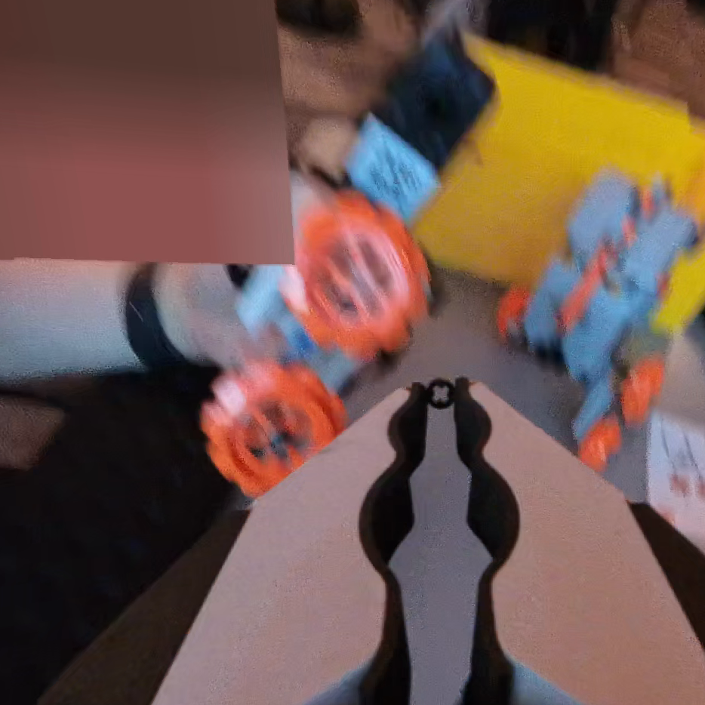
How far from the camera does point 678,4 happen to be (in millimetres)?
4100

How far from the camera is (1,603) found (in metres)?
0.279

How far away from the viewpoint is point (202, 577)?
0.084 metres

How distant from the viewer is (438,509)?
355mm

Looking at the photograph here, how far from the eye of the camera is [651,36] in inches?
140.37

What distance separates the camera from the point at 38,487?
32.3 cm

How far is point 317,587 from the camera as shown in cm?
7.9

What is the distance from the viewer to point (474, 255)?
514mm
